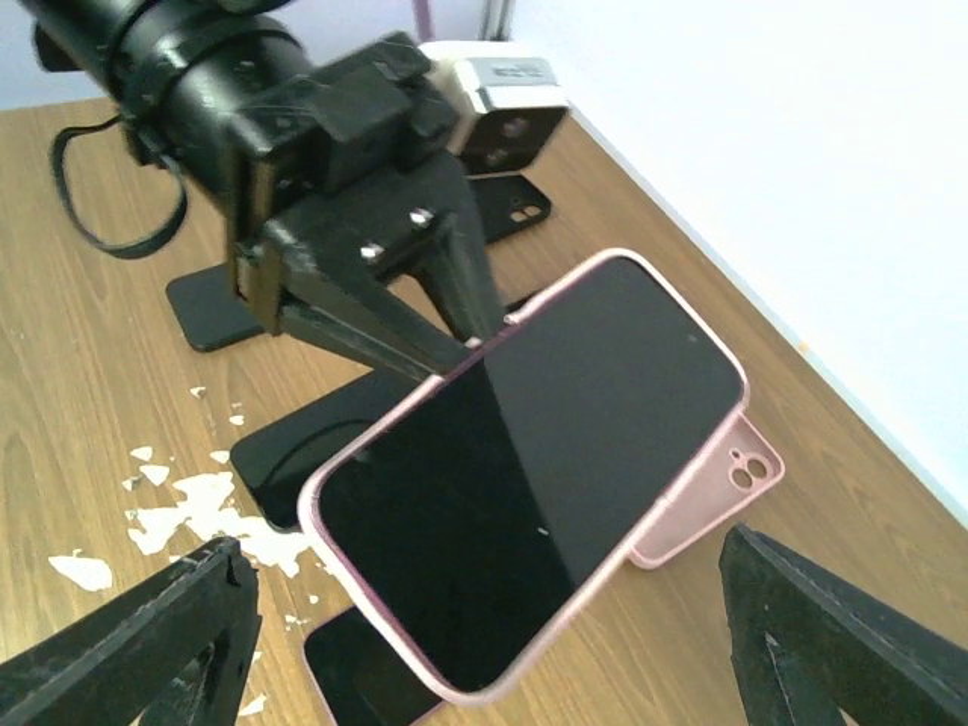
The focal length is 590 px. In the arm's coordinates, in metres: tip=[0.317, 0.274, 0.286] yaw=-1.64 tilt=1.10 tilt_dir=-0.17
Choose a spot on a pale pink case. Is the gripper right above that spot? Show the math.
Pale pink case: at (409, 651)
Where the gripper would land: (439, 644)
Gap right in the image ≈ -0.007 m
Gap up in the image ≈ -0.002 m
Image right, in the arm's axes = (cos(yaw), sin(yaw)) = (cos(-1.64), sin(-1.64)) = (-0.069, -0.998)
Image up, in the arm's axes = (-sin(yaw), cos(yaw)) = (0.998, -0.069)
Move = gap right × image right + gap up × image up = -0.007 × (-0.069, -0.998) + (-0.002) × (0.998, -0.069) = (-0.002, 0.007) m
Target = tip + move = (0.317, 0.274) + (-0.002, 0.007) = (0.315, 0.281) m
Distance to move = √((-0.002)² + 0.007²) = 0.007 m
Lined up (within 0.02 m)? 0.007 < 0.02, so yes
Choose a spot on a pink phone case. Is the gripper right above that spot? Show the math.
Pink phone case: at (737, 472)
Where the gripper would land: (439, 644)
Gap right in the image ≈ 0.241 m
Gap up in the image ≈ 0.161 m
Image right, in the arm's axes = (cos(yaw), sin(yaw)) = (cos(-1.64), sin(-1.64)) = (-0.069, -0.998)
Image up, in the arm's axes = (-sin(yaw), cos(yaw)) = (0.998, -0.069)
Move = gap right × image right + gap up × image up = 0.241 × (-0.069, -0.998) + 0.161 × (0.998, -0.069) = (0.144, -0.252) m
Target = tip + move = (0.317, 0.274) + (0.144, -0.252) = (0.461, 0.022) m
Distance to move = √(0.144² + (-0.252)²) = 0.290 m
Lined up (within 0.02 m)? 0.290 ≥ 0.02, so no
